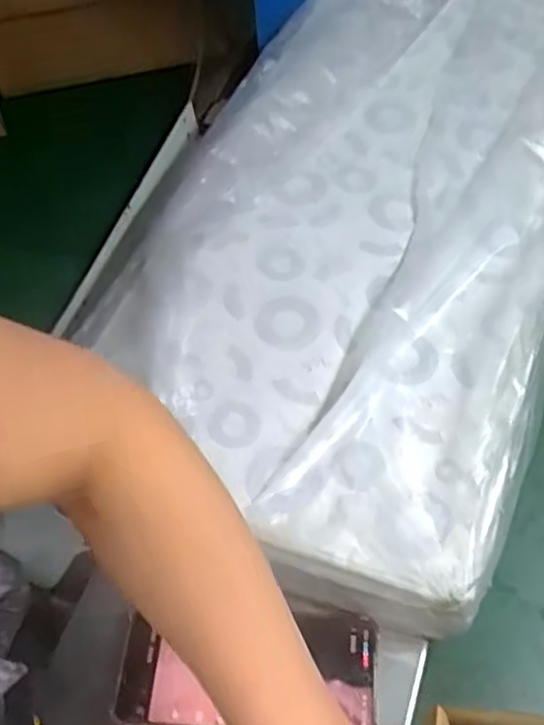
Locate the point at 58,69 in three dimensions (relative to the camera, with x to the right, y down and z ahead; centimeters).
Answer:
(-26.5, -36.1, 92.3)

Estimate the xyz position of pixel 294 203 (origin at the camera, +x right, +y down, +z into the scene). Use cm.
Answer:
(1.9, -13.0, 59.7)

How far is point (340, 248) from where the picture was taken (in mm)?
566

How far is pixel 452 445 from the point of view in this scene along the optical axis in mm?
458

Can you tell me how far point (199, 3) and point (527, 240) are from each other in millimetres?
485

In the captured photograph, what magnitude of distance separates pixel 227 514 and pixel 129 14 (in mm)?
729

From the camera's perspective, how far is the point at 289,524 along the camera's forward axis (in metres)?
0.43

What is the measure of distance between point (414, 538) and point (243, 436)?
0.13m

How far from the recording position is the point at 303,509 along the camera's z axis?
1.441 feet

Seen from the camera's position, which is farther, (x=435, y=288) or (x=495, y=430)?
(x=435, y=288)

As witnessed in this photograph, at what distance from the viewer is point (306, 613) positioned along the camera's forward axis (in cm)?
45.8

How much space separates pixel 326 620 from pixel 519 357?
22.3 centimetres

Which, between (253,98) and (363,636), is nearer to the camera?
(363,636)

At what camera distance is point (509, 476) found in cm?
45.3

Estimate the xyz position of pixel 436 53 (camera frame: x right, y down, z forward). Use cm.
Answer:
(16.1, -29.9, 71.7)

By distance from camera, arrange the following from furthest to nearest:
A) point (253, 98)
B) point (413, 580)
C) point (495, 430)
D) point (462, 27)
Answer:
point (462, 27), point (253, 98), point (495, 430), point (413, 580)

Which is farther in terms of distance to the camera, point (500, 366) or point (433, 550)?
point (500, 366)

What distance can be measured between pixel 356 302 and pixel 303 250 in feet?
0.21

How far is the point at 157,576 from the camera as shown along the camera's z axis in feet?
0.99

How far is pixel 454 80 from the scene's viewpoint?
69.3cm

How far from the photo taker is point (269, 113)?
65.2 centimetres

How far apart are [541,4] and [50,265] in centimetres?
73.8

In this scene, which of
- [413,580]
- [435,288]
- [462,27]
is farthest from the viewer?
[462,27]
